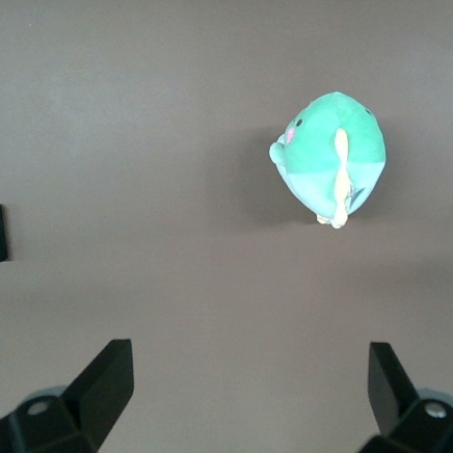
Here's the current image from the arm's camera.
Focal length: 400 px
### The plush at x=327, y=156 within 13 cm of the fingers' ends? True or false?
False.

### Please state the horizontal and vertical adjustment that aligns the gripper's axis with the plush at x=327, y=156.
5.7 cm to the right; 8.0 cm up.

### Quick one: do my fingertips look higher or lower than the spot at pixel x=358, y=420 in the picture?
Higher.

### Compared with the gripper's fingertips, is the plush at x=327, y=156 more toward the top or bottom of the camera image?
Top.

